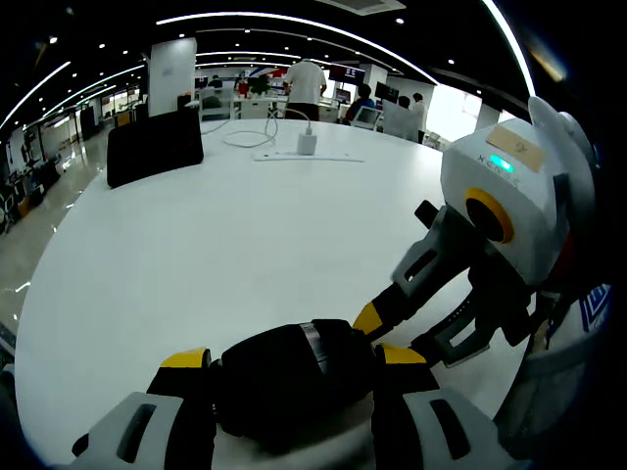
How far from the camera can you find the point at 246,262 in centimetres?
20.9

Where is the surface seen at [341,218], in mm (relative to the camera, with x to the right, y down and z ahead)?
(57, -42, 292)

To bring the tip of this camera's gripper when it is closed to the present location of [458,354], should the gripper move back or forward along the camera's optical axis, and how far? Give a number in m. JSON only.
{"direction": "back", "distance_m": 0.032}

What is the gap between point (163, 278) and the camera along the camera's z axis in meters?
0.176

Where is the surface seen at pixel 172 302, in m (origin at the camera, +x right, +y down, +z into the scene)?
(-0.118, 0.050, 0.161)

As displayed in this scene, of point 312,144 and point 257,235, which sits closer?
point 257,235

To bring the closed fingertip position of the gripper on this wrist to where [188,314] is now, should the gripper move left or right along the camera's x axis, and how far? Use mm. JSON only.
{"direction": "left", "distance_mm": 102}

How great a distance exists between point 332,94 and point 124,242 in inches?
177.19

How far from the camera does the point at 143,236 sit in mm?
212

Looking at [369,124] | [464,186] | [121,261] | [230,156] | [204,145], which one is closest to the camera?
[464,186]

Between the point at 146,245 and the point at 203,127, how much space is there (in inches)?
26.88

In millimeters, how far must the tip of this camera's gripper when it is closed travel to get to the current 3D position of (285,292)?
79

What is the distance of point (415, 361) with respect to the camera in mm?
76

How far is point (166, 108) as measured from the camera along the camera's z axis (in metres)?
3.330

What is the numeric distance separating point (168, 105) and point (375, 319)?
223.54 inches

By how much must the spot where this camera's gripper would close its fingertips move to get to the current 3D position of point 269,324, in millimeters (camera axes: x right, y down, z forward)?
(-30, 5, 49)

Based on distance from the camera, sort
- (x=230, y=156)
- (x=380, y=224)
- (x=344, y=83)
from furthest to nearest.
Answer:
(x=344, y=83), (x=230, y=156), (x=380, y=224)

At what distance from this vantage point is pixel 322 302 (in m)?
0.188

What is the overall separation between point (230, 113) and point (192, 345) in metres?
3.052

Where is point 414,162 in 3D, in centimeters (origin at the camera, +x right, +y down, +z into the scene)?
(45.0, -34.2, 68.8)

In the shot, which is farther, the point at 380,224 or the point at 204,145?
the point at 204,145

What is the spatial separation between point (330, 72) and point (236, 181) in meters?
4.302

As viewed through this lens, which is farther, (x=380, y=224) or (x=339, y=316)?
(x=380, y=224)

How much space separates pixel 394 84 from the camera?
4.288 metres

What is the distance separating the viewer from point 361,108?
235.6cm

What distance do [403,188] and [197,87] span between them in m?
5.755

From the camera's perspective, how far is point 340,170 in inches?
17.14
